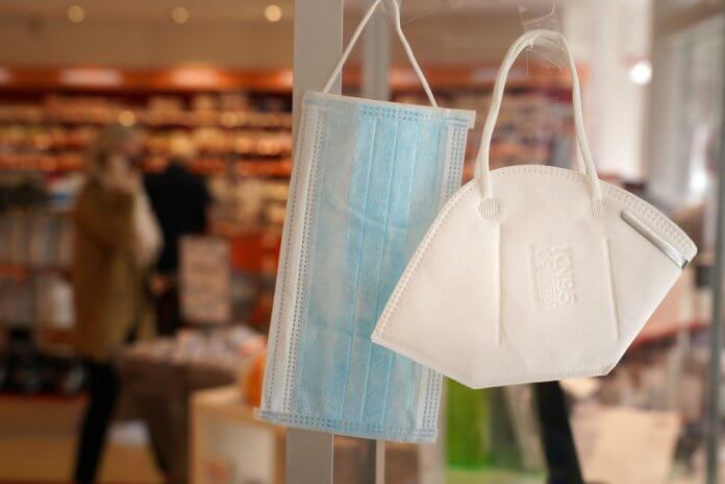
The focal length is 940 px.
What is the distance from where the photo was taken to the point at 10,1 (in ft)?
21.9

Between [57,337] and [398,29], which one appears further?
[57,337]

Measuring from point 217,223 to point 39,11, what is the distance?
6.48 ft

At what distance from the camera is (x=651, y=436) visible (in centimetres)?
267

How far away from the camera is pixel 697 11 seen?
2812mm

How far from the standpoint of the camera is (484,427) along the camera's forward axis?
2.13 meters

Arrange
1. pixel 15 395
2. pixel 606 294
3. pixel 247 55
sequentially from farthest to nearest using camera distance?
pixel 247 55, pixel 15 395, pixel 606 294

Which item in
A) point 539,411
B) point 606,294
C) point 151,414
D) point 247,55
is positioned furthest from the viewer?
point 247,55

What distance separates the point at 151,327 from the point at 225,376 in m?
0.99

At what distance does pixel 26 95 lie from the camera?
8.93m

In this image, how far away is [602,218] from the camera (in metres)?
0.93

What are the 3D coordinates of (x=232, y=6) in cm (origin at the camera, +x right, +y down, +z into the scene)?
(-72, -130, 522)

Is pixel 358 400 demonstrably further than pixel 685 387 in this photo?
No

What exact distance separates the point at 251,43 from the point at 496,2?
7277mm

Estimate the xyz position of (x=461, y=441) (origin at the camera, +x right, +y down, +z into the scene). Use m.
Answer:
(0.23, 0.46, 2.19)

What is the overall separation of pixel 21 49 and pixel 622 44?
6.80m

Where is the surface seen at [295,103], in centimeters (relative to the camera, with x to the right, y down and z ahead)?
(-7, -14, 98)

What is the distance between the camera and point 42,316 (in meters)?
6.42

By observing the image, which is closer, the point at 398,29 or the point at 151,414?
the point at 398,29

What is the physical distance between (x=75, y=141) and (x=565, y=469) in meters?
8.12

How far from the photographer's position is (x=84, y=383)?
649 centimetres

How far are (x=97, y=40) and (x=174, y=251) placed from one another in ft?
11.9

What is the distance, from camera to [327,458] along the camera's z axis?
1.01m
